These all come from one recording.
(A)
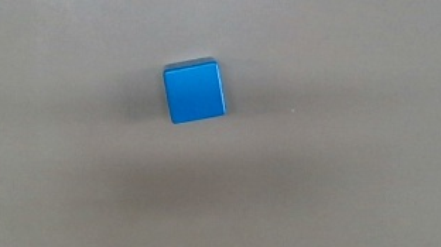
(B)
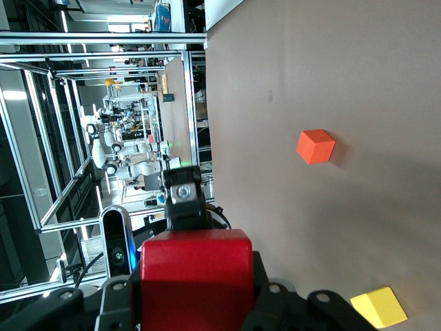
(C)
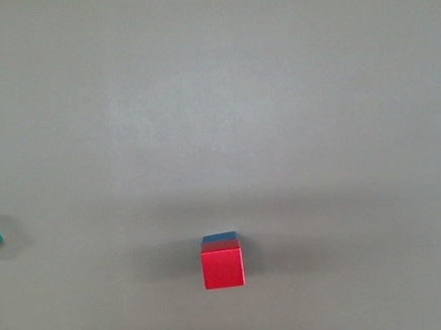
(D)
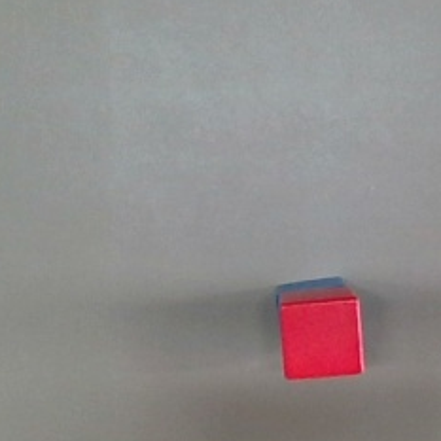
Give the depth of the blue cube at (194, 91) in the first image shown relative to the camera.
0.49 m
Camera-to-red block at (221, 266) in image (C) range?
0.48 m
